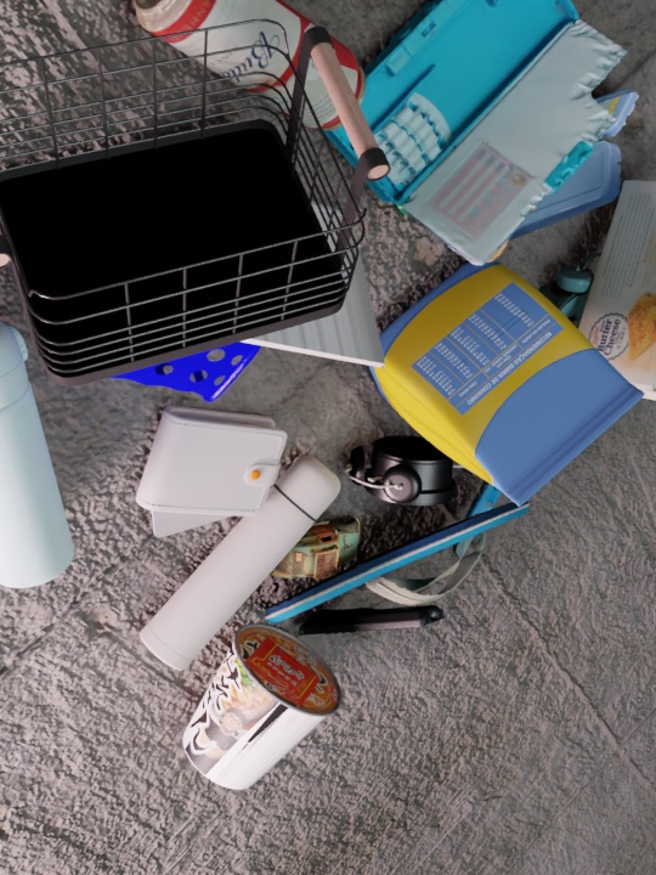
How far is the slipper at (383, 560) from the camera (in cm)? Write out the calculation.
Edge pixels: (263, 619), (526, 504)
Real size parallel to the image plane ≈ 29.0 cm
Apparent size = √((526 - 263)² + (619 - 504)²) = 287 px
Focal length ≈ 1110 px
Distance from the camera = focal length · real size / apparent size = 1110 · 29.0 / 287 = 112.2 cm
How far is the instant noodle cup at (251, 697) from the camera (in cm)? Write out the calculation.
Edge pixels: (189, 762), (310, 649)
Real size parallel to the image plane ≈ 16.2 cm
Apparent size = √((310 - 189)² + (762 - 649)²) = 166 px
Distance from the camera = focal length · real size / apparent size = 1110 · 16.2 / 166 = 108.3 cm
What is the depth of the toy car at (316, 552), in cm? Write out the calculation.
Edge pixels: (273, 575), (359, 521)
Real size parallel to the image plane ≈ 9.9 cm
Apparent size = √((359 - 273)² + (575 - 521)²) = 102 px
Distance from the camera = focal length · real size / apparent size = 1110 · 9.9 / 102 = 107.7 cm
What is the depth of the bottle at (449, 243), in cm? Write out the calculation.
Edge pixels: (397, 210), (508, 245)
Real size parallel to the image plane ≈ 9.8 cm
Apparent size = √((508 - 397)² + (245 - 210)²) = 116 px
Distance from the camera = focal length · real size / apparent size = 1110 · 9.8 / 116 = 93.8 cm
